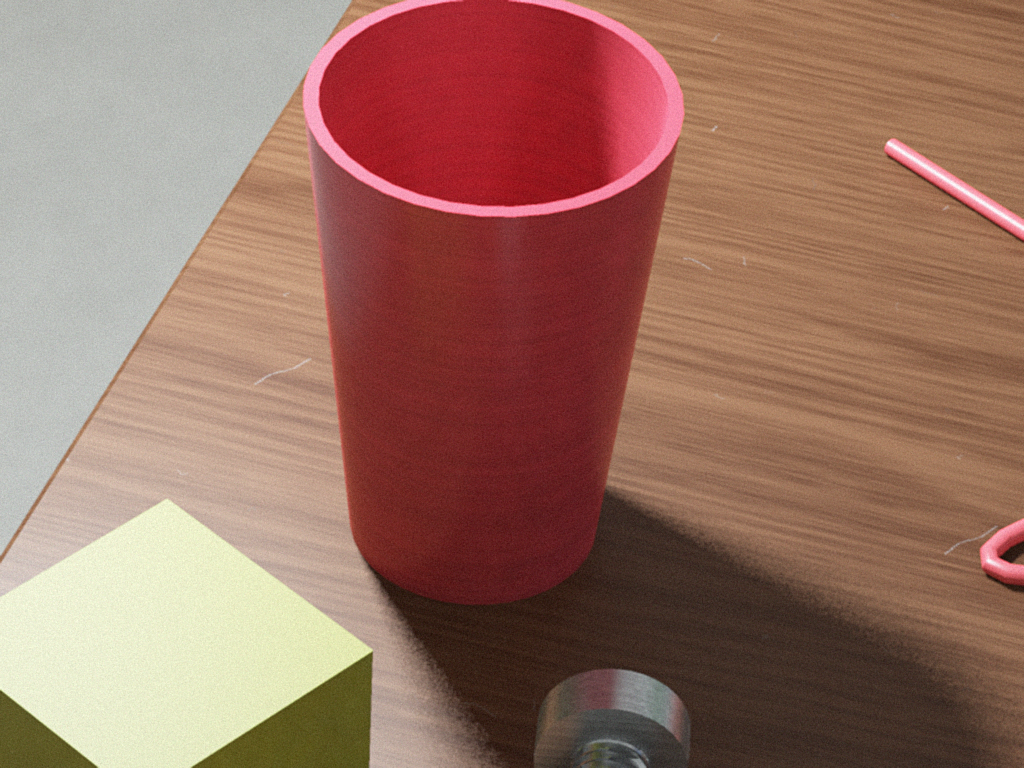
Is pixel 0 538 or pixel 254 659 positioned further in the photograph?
pixel 0 538

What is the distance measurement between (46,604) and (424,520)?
0.340 ft

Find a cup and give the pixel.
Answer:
(484,296)

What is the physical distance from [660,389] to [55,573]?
188 mm

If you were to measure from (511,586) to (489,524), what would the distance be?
0.021m

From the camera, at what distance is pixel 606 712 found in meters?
0.865

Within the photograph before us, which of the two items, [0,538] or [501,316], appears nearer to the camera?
[501,316]

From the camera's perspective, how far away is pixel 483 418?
890 mm

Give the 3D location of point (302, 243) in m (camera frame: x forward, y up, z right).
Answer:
(1.022, 0.032, -0.048)

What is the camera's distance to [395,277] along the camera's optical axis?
86.9cm

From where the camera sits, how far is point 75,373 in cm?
207.7

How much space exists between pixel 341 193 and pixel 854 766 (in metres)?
0.157

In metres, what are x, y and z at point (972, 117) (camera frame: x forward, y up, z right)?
(1.071, 0.064, 0.111)

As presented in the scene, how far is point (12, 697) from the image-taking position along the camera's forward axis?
0.820 meters

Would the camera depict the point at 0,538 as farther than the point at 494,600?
Yes

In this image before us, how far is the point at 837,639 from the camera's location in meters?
0.927

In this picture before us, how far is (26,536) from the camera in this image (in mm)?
941

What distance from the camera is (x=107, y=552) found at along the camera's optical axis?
85.2cm
